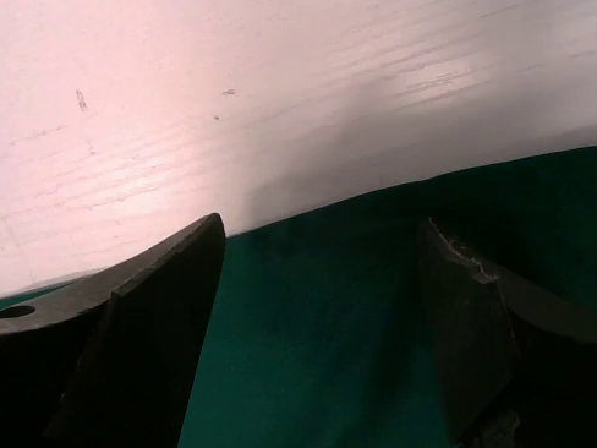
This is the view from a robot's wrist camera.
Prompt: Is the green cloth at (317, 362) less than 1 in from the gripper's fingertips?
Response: no

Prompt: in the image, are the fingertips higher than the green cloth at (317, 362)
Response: yes

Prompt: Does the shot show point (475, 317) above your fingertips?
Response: no

